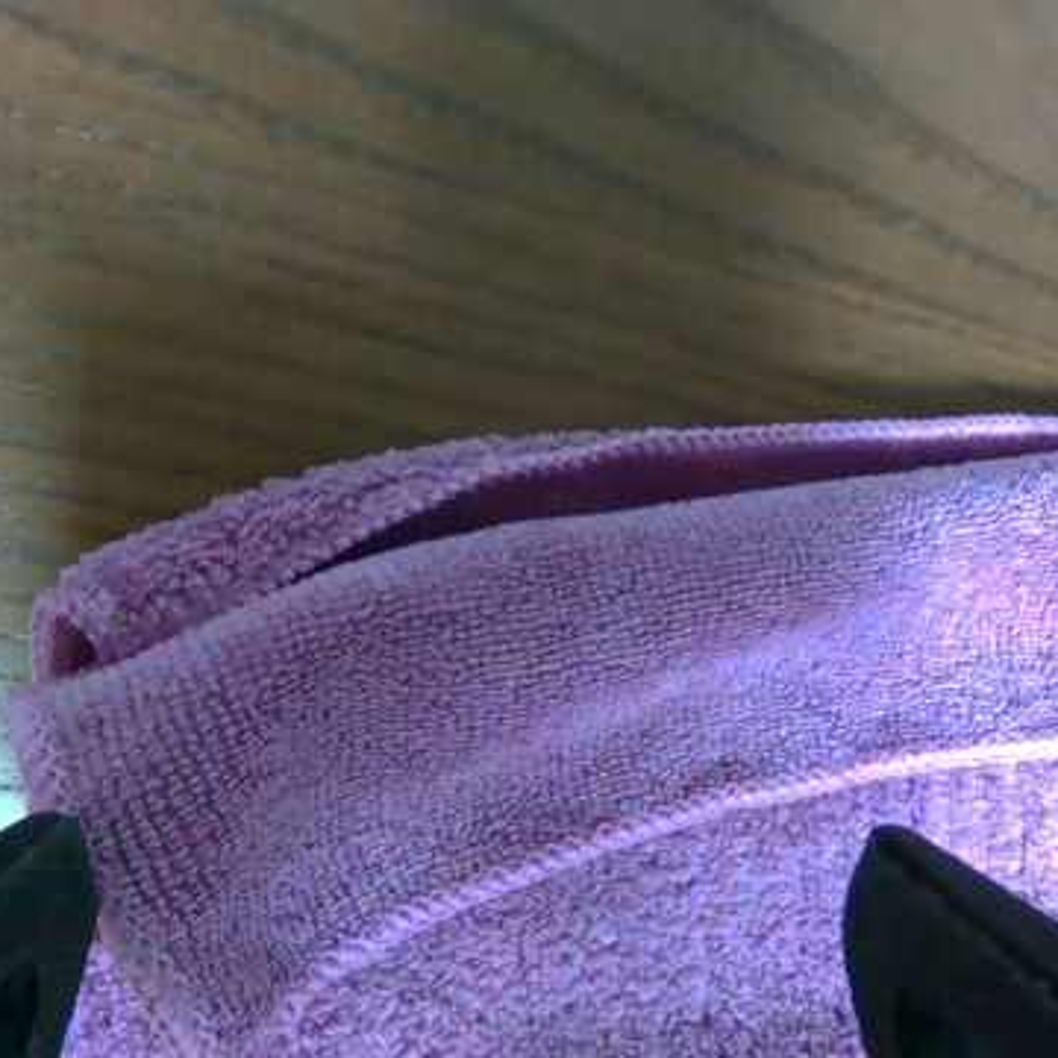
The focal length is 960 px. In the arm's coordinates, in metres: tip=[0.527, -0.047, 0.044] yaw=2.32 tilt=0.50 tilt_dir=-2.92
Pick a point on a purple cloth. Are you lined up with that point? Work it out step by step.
Purple cloth: at (486, 715)
Going straight down, the gripper lands at: (398, 789)
Gap right in the picture: about 0.012 m
Gap up in the picture: about 0.009 m
Picture right, in the arm's axes = (cos(yaw), sin(yaw)) = (cos(2.32), sin(2.32)) = (-0.681, 0.732)
Picture up, in the arm's axes = (-sin(yaw), cos(yaw)) = (-0.732, -0.681)
Move = gap right * picture right + gap up * picture up = 0.012 * (-0.681, 0.732) + 0.009 * (-0.732, -0.681) = (-0.015, 0.003) m
Goal = tip + move = (0.527, -0.047) + (-0.015, 0.003) = (0.512, -0.044) m
Length of the move = sqrt((-0.015)^2 + 0.003^2) = 0.015 m
Lined up (within 0.02 m)? 0.015 < 0.02, so yes
